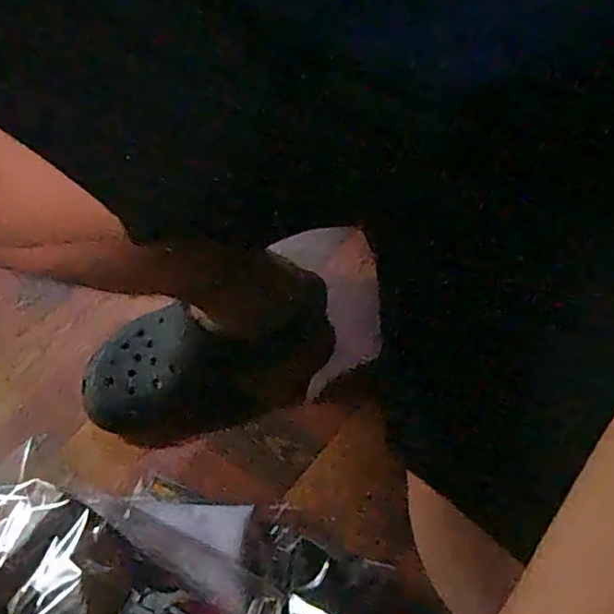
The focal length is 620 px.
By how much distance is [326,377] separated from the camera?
2.081ft

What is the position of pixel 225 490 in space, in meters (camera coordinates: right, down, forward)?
(-0.078, 0.175, 0.565)

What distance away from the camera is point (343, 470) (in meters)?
0.56

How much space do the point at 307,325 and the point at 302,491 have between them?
0.18 metres

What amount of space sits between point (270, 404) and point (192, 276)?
0.510 feet

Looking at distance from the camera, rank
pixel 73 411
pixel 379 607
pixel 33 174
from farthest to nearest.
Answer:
pixel 73 411, pixel 379 607, pixel 33 174

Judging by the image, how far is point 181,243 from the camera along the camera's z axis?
2.107 feet

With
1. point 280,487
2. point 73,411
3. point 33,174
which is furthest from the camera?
point 73,411

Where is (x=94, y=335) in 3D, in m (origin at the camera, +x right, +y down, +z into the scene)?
(-0.236, 0.032, 0.669)

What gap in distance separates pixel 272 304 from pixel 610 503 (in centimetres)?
48.6

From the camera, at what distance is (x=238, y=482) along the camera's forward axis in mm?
570

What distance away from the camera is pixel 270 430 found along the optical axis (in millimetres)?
608

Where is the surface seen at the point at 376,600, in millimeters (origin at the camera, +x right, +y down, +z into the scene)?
(53, 225, 455)

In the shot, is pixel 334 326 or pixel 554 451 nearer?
pixel 554 451

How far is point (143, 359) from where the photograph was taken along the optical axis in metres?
0.60

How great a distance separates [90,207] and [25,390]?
0.39 m

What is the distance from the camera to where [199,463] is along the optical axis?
1.920ft

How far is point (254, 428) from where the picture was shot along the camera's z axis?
610mm

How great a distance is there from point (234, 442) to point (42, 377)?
226 mm

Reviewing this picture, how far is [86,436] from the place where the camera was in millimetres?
599

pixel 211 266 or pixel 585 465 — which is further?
pixel 211 266

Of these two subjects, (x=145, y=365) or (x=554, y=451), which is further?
(x=145, y=365)
